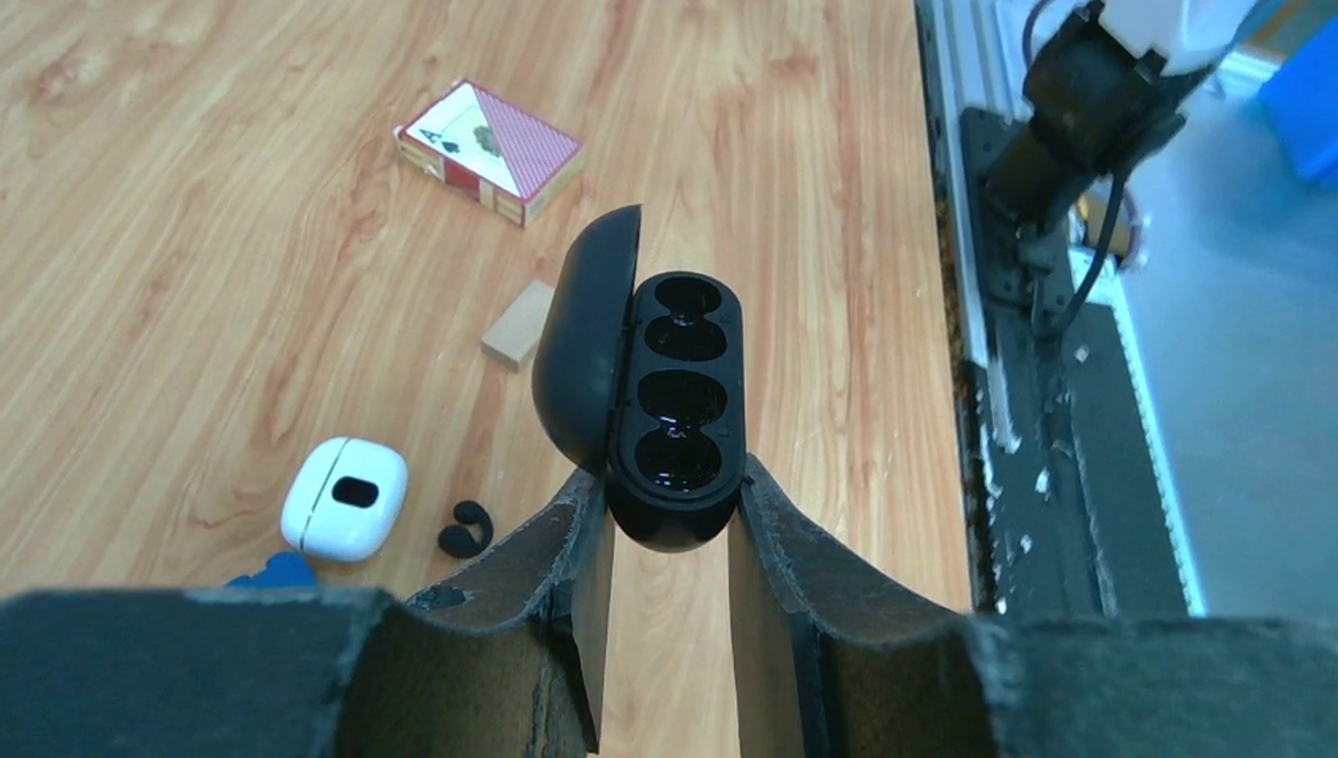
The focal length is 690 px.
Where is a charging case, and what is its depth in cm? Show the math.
Pixel: (346, 496)
Edges: (325, 558), (364, 440)
Apparent size = sqrt((364 - 325)^2 + (558 - 440)^2) = 124 px
Real size ≈ 5.3 cm
Distance = focal length * real size / apparent size = 690 * 5.3 / 124 = 29.5 cm
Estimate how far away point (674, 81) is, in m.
0.505
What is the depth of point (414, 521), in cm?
31.6
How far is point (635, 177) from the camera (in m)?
0.450
